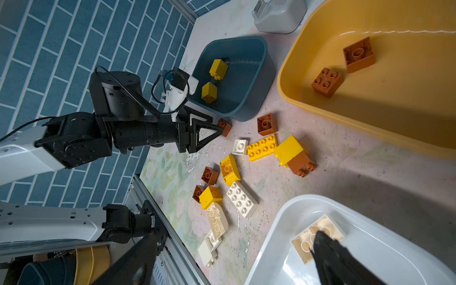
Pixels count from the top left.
Q: If the yellow brick seen at (219, 67) is towed to the left on screen, is it being pulled toward the brown lego seen at (358, 52)?
A: No.
Q: If the yellow lego seen at (262, 149) were shoved straight away from the brown lego seen at (358, 52), which way would it slide in the camera's view, right or left?
A: Left.
Q: Rotating the picture 90 degrees counterclockwise, which would sit farther left, the yellow lego seen at (262, 149) or the yellow brick seen at (219, 67)?
A: The yellow brick.
